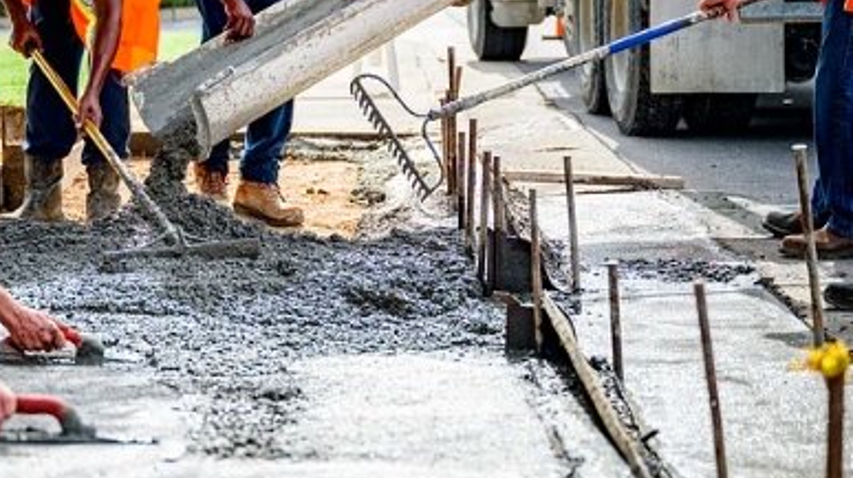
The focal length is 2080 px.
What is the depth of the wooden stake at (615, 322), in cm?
519.5
